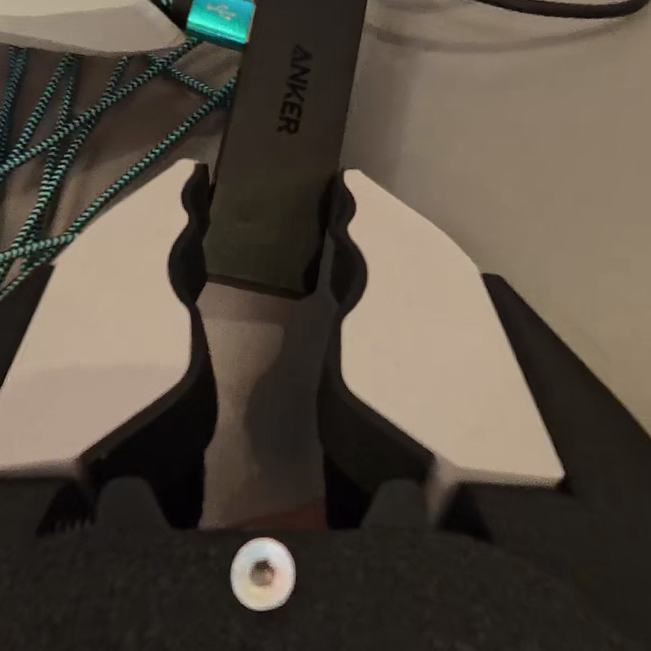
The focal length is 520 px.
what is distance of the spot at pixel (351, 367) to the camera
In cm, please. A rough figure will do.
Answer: 8 cm from the camera.
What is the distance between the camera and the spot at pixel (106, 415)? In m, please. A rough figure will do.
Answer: The depth is 0.07 m.
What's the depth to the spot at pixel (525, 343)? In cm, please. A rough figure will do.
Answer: I'd say 8 cm.
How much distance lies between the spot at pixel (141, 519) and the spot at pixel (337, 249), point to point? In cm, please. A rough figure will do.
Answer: Just about 6 cm.
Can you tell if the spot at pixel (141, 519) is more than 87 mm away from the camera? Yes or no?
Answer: No
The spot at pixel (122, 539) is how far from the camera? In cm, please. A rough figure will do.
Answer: About 6 cm.
